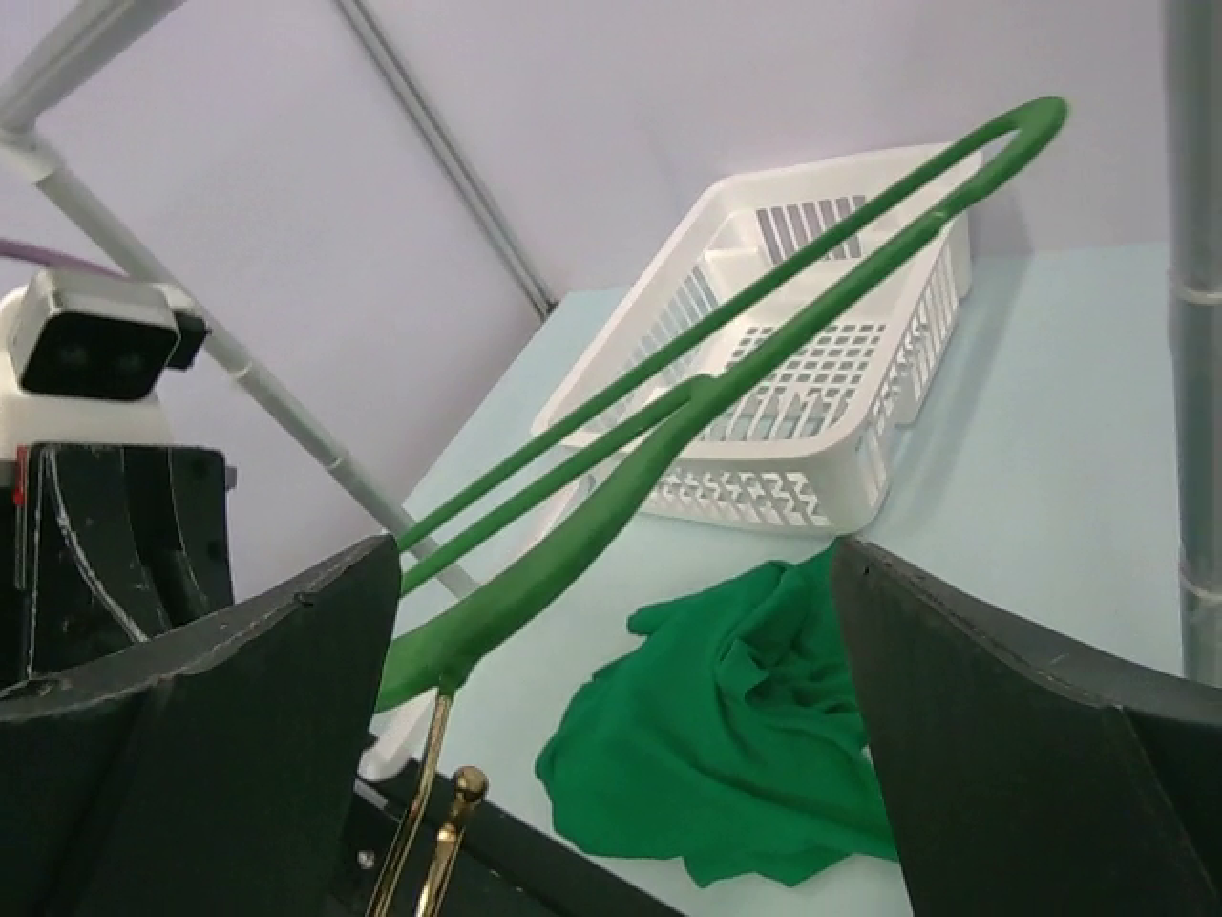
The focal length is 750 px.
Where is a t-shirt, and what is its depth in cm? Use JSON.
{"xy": [745, 736], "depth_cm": 45.9}
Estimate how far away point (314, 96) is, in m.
0.932
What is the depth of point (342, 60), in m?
0.957
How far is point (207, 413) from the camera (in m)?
0.857
